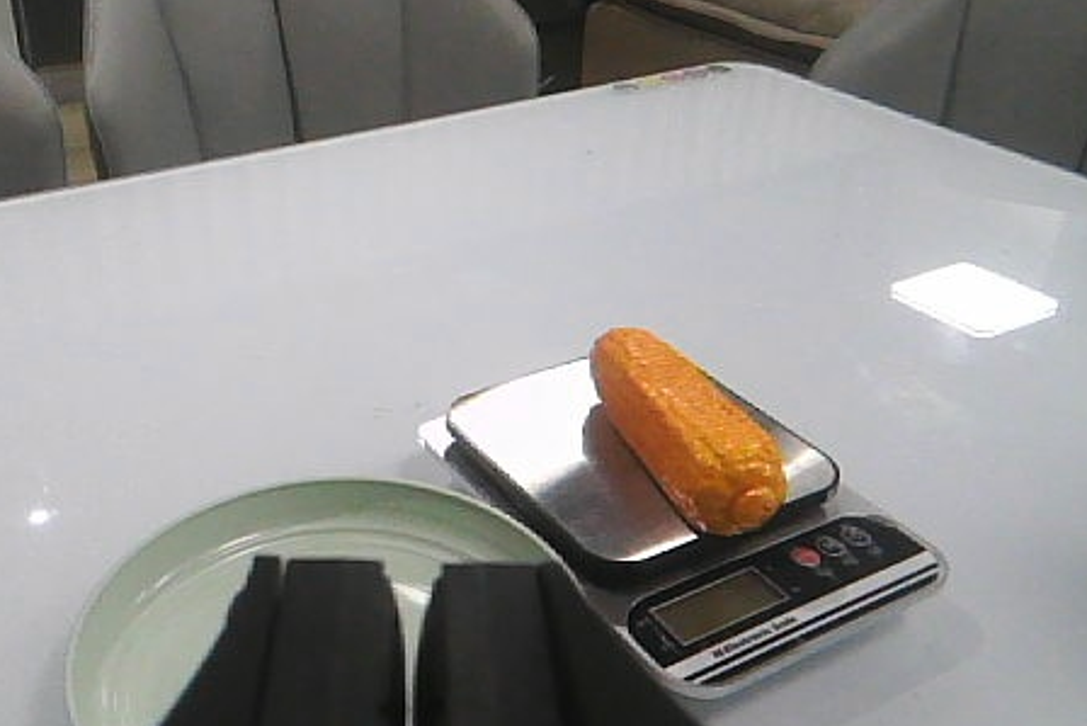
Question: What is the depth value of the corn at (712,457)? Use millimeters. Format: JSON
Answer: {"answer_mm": 470}

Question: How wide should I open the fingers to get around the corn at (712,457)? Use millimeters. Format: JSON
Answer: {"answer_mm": 46}

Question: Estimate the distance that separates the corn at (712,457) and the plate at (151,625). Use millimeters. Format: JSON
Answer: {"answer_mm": 231}

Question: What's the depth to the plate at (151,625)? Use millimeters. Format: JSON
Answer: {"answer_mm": 472}

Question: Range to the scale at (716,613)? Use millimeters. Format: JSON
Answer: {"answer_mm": 468}

